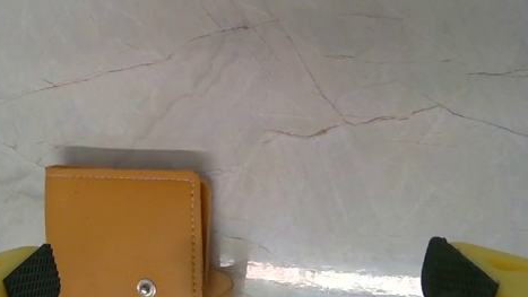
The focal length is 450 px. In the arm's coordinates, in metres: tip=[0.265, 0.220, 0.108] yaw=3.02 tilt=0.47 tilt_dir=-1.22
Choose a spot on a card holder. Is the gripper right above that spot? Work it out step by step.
Card holder: at (126, 269)
Going straight down, the gripper lands at: (292, 174)
Gap right in the picture ≈ -0.073 m
Gap up in the picture ≈ -0.043 m
Picture right, in the arm's axes = (cos(yaw), sin(yaw)) = (cos(3.02), sin(3.02)) = (-0.993, 0.121)
Picture up, in the arm's axes = (-sin(yaw), cos(yaw)) = (-0.121, -0.993)
Move = gap right · picture right + gap up · picture up = -0.073 · (-0.993, 0.121) + (-0.043) · (-0.121, -0.993) = (0.078, 0.034) m
New position = tip + move = (0.265, 0.220) + (0.078, 0.034) = (0.343, 0.254) m
Distance to move = √(0.078² + 0.034²) = 0.085 m
Lined up (within 0.02 m)? 0.085 ≥ 0.02, so no
